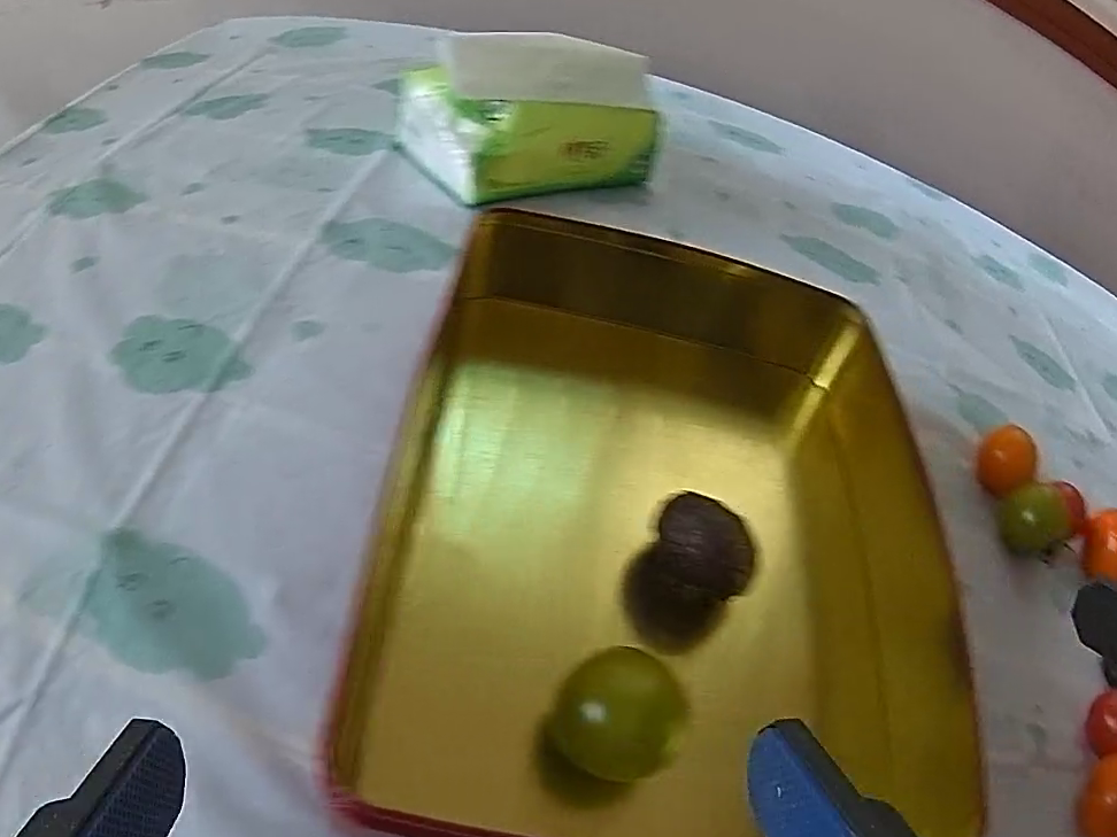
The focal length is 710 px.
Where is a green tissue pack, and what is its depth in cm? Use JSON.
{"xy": [530, 131], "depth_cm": 33.1}
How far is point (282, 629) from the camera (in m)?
0.21
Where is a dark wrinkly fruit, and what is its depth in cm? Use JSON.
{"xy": [696, 556], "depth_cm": 20.7}
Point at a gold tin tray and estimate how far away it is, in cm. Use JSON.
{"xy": [863, 550], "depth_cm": 24.6}
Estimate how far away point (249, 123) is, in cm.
40.2
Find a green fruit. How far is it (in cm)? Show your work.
Pixel: (616, 713)
Endpoints: (590, 776), (646, 651)
Size in the image = sqrt((646 - 590)**2 + (776 - 651)**2) = 137 px
Real size ~ 3.6 cm
Distance from the camera = focal length * real size / size in the image = 710 * 3.6 / 137 = 18.7 cm
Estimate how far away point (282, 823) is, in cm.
17.3
